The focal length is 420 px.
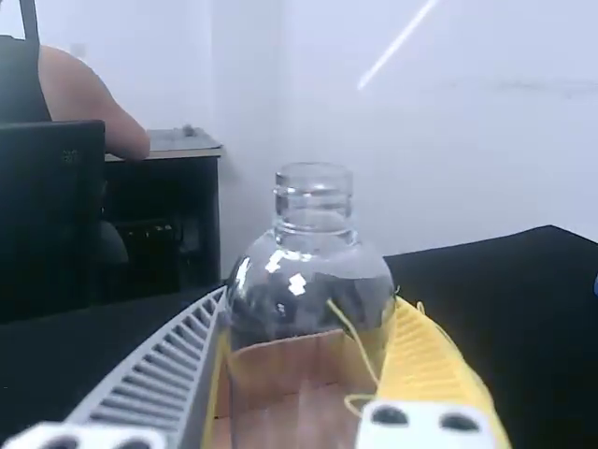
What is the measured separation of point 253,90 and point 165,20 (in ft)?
1.79

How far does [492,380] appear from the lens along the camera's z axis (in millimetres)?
368

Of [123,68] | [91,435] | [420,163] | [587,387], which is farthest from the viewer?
[123,68]

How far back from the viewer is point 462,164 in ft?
3.03

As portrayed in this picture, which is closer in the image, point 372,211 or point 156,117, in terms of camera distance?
point 372,211

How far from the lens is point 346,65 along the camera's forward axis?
4.052 ft

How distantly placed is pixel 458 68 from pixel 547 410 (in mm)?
757

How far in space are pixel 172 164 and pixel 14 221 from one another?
1.05m

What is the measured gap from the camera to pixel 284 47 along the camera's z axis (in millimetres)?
1485

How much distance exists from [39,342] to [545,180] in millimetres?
801

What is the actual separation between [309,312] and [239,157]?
1728 millimetres

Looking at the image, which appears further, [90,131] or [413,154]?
[413,154]

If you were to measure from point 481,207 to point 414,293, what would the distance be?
1.545 feet

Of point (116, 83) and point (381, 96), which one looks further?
point (116, 83)

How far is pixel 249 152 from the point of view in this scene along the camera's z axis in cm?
174.0

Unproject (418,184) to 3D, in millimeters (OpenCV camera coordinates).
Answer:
(322, -83, 1057)

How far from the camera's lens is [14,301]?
69.4cm

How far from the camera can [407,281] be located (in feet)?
1.79

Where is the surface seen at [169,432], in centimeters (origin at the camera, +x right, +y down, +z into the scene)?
(-2.2, 3.9, 7.8)

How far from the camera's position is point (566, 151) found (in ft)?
2.37

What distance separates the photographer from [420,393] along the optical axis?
3.47 inches

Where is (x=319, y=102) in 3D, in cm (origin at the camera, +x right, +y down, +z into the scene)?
(9.9, -37.4, 137.4)

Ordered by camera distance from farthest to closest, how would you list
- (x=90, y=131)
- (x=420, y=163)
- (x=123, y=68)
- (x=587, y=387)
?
1. (x=123, y=68)
2. (x=420, y=163)
3. (x=90, y=131)
4. (x=587, y=387)
